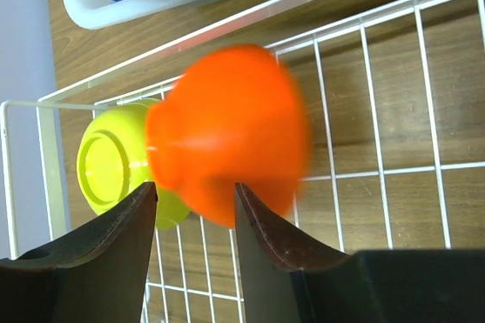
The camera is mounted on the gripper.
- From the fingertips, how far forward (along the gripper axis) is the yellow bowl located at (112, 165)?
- 67 mm
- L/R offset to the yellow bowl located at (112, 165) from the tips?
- Left 63 mm
